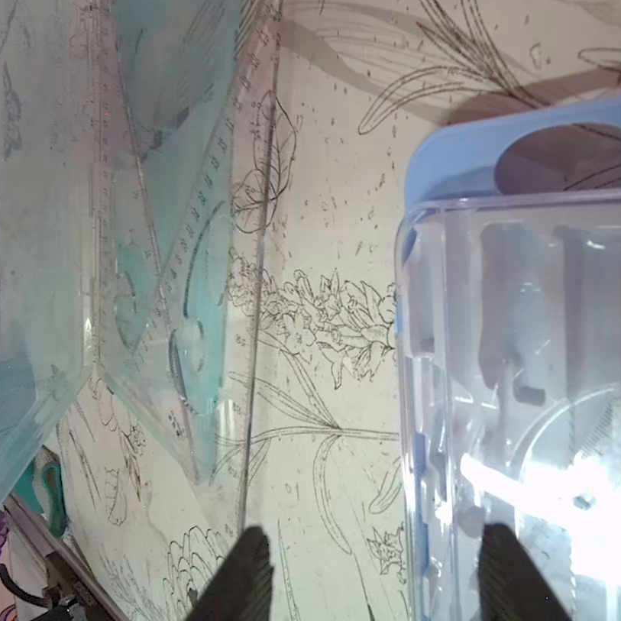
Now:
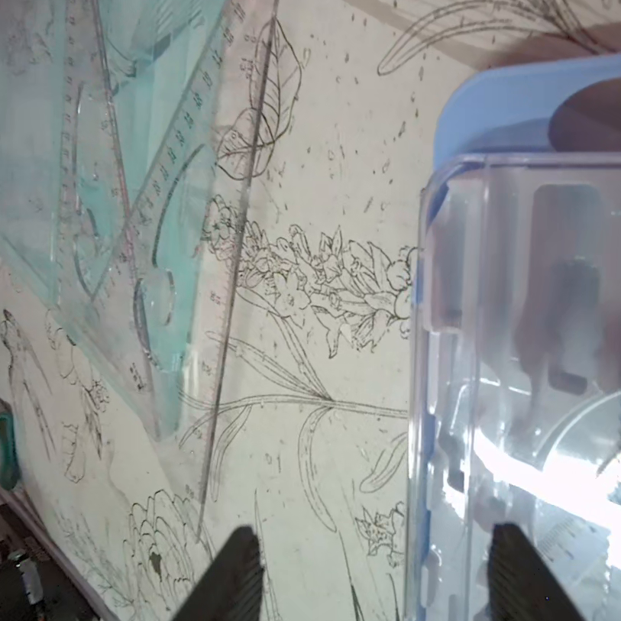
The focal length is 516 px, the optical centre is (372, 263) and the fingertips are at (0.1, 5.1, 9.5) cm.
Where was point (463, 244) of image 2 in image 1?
[430, 280]
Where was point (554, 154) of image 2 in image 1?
[496, 197]
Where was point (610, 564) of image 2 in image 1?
[578, 560]
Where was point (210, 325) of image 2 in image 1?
[234, 367]
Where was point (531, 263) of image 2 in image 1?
[484, 293]
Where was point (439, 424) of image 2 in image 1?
[428, 442]
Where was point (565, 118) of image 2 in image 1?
[510, 163]
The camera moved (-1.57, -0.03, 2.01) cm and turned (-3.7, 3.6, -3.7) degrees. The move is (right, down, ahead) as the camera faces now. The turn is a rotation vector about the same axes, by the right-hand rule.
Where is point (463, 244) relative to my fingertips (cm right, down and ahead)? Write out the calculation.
Match in image 1: (430, 280)
Lens distortion: small
Corrected for the turn = (430, 280) rotated by (3.7, -3.6, 3.7) degrees = (397, 249)
Disparity in x = 397 - 463 = -66 px
Pixels from centre = 397 - 372 = 25 px
Depth = (focal length * move right - pixels from centre * move ahead) / disparity = (516 * (-1.57) - 25 * 2.01) / (-66) = (-810.12 - 50.25) / (-66) = -860.37 / (-66) = 13.0 cm
Right of the camera = (x - centre x) * depth / focal length = (463 - 372) * 13.0 / 516 = 2.3 cm
Down from the camera = (y - centre y) * depth / focal length = (244 - 263) * 13.0 / 516 = -0.5 cm
From the fingertips = (right, down, depth) - fingertips = (2.3, -0.5, 13.0) - (0.1, 5.1, 9.5) = (2.2, -5.6, 3.5) cm
Would the fingertips close on that exact spot? no
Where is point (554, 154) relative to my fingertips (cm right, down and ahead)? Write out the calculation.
Match in image 1: (496, 197)
Lens distortion: small
Corrected for the turn = (496, 197) rotated by (3.7, -3.6, 3.7) degrees = (468, 171)
Disparity in x = 468 - 554 = -86 px
Pixels from centre = 468 - 372 = 96 px
Depth = (focal length * move right - pixels from centre * move ahead) / disparity = (516 * (-1.57) - 96 * 2.01) / (-86) = (-810.12 - 192.96) / (-86) = -1003.08 / (-86) = 11.7 cm
Right of the camera: about 4.1 cm
Down from the camera: about -2.3 cm
From the fingertips = (right, down, depth) - fingertips = (4.1, -2.3, 11.7) - (0.1, 5.1, 9.5) = (4.0, -7.4, 2.2) cm
Would the fingertips close on that exact spot? no
